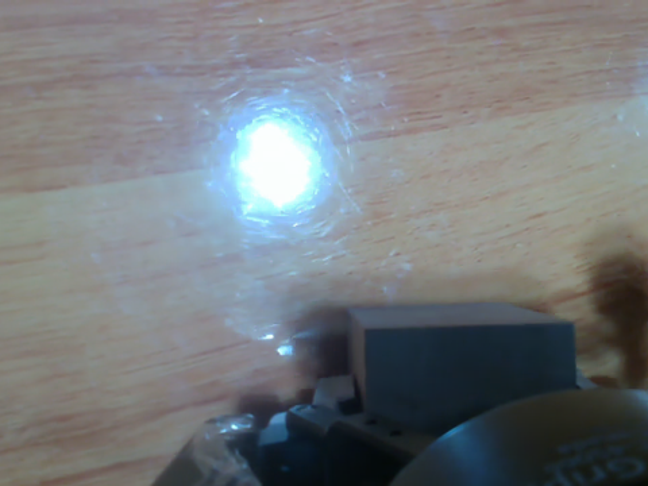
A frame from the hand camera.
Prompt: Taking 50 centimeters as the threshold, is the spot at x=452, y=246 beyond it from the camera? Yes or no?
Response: no

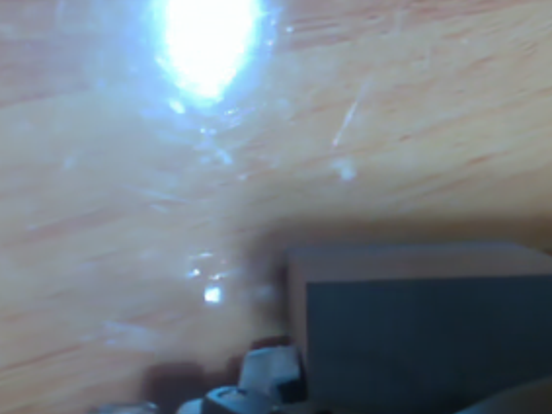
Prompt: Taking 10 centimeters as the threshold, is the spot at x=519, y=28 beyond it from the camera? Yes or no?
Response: yes

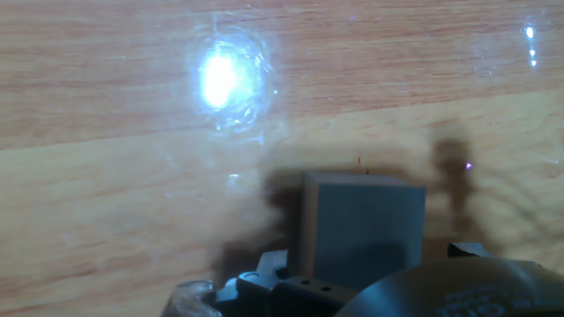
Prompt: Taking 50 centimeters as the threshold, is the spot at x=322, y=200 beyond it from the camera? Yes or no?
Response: no

